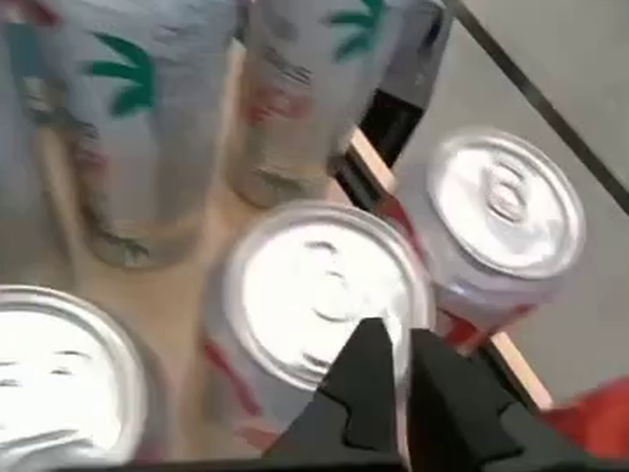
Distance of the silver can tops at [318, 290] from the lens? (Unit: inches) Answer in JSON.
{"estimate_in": 5.8}
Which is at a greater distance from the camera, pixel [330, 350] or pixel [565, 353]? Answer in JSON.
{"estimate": "pixel [565, 353]"}
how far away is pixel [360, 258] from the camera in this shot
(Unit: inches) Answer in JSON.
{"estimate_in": 6.1}
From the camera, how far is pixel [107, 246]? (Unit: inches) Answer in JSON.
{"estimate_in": 9.6}
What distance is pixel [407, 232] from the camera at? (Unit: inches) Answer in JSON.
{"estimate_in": 6.6}
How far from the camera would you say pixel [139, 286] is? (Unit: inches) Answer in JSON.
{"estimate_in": 10.2}
